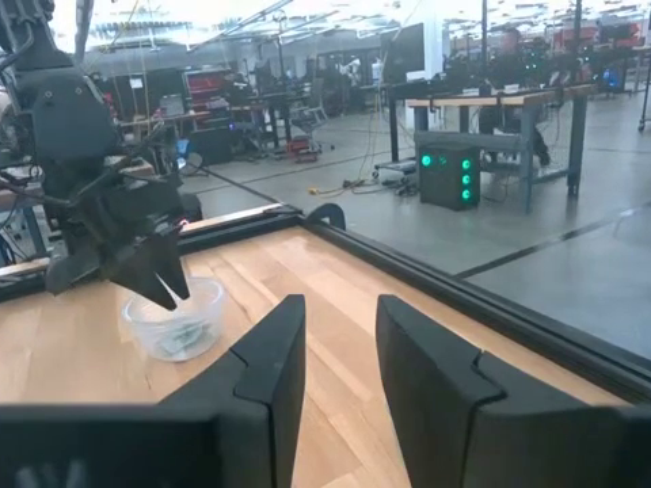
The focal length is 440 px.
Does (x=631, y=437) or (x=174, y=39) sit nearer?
(x=631, y=437)

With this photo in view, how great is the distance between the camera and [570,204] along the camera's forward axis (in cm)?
363.7

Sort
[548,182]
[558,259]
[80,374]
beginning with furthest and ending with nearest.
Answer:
[548,182] > [558,259] > [80,374]

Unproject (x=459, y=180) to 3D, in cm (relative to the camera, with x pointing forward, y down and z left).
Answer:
(364.3, -51.5, -108.6)

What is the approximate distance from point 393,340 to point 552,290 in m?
2.554

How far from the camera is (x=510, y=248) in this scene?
2904 millimetres

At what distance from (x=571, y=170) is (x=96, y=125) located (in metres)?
4.161

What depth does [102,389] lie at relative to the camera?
41.1cm

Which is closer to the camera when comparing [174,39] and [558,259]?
[558,259]

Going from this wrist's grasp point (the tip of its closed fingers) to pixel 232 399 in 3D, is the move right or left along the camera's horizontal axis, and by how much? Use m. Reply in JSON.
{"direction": "left", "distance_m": 0.017}

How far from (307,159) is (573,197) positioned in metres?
3.011

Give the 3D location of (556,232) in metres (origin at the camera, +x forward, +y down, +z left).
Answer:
(3.108, -0.080, -1.595)

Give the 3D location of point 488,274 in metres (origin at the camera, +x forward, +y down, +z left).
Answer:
(2.598, 0.177, -0.945)

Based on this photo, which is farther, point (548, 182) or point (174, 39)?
point (174, 39)

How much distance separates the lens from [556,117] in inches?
160.87

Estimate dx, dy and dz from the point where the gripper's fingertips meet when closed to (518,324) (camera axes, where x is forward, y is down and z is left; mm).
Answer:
(317, 59, -179)

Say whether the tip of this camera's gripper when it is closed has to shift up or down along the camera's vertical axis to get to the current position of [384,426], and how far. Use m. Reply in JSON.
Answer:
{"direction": "down", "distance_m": 0.122}

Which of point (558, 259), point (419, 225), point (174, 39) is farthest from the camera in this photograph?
point (174, 39)

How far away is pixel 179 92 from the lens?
5084 mm

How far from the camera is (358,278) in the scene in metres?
0.598

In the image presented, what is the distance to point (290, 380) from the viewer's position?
0.073m

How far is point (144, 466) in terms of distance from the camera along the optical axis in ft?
0.115

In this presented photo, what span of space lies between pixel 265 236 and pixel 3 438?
30.73 inches

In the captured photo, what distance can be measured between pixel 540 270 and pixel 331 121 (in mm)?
3777

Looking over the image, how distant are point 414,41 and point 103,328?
4419mm

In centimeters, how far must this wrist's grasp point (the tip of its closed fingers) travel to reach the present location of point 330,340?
36.1

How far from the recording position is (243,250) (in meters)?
0.755
